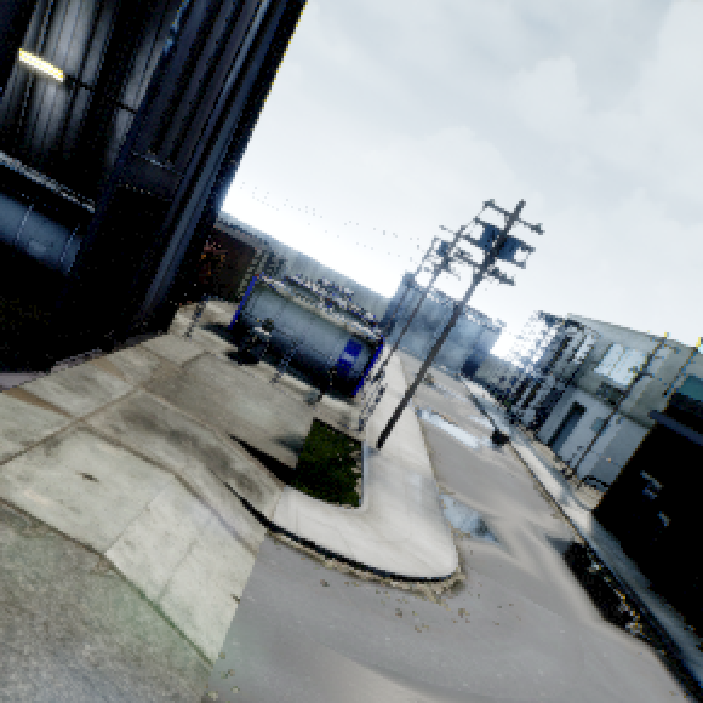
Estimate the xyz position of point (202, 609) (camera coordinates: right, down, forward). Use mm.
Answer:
(-2363, 4115, 11652)

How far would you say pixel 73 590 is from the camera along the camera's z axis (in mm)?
9336

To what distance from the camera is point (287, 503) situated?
18.4 m

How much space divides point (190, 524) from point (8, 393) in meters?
4.46

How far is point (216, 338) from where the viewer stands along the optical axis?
34.0 m

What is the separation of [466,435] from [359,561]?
3005 centimetres

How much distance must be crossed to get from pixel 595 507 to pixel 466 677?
92.2ft

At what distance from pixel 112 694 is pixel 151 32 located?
69.6 feet

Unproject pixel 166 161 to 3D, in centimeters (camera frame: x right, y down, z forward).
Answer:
(-440, -432, 1839)

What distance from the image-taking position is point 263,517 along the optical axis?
16.7 m

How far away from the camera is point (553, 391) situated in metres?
68.2

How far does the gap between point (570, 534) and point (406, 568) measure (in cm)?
1793

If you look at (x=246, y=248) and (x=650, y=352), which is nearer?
(x=246, y=248)

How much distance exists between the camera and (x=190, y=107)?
18857mm

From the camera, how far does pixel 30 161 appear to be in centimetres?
2591

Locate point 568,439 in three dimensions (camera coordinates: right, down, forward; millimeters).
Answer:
(15036, 6725, 57637)

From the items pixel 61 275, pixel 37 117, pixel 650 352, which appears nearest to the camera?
pixel 61 275

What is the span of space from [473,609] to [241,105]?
50.9 ft

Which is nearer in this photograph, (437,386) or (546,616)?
(546,616)

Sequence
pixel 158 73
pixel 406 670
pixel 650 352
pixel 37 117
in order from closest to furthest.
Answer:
pixel 406 670 → pixel 158 73 → pixel 37 117 → pixel 650 352

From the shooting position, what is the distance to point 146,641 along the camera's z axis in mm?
9775

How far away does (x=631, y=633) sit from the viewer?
24.3 m

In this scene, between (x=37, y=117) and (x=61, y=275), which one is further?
(x=37, y=117)
